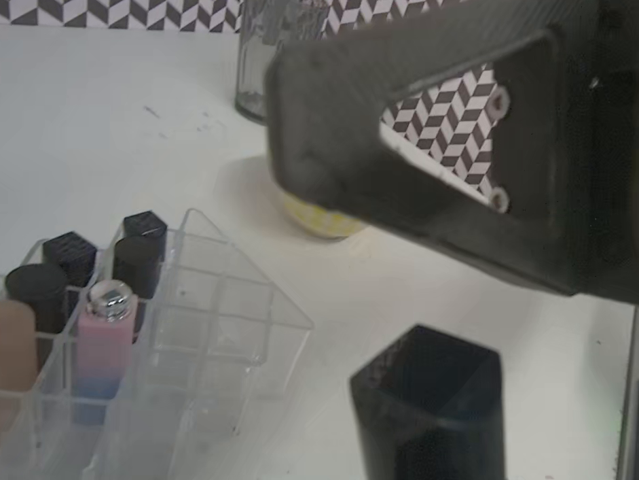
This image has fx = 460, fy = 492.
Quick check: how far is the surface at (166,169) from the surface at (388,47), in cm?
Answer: As the crow flies, the surface at (166,169) to the surface at (388,47) is 42.5 centimeters.
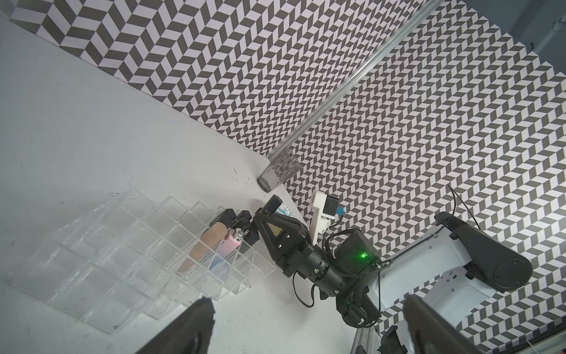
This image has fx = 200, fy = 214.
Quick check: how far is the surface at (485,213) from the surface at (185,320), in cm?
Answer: As the crow flies, the surface at (485,213) to the surface at (185,320) is 85.8 centimeters.
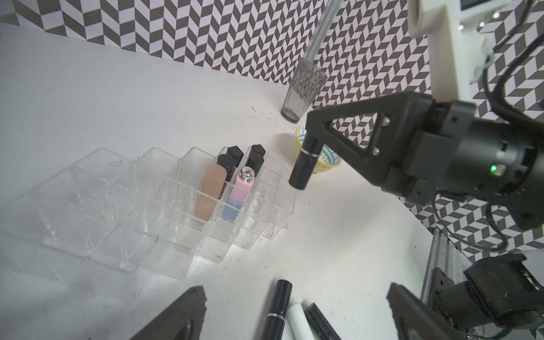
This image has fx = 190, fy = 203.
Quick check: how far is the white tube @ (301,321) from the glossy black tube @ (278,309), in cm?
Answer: As the crow flies, the white tube @ (301,321) to the glossy black tube @ (278,309) is 3.0 centimeters.
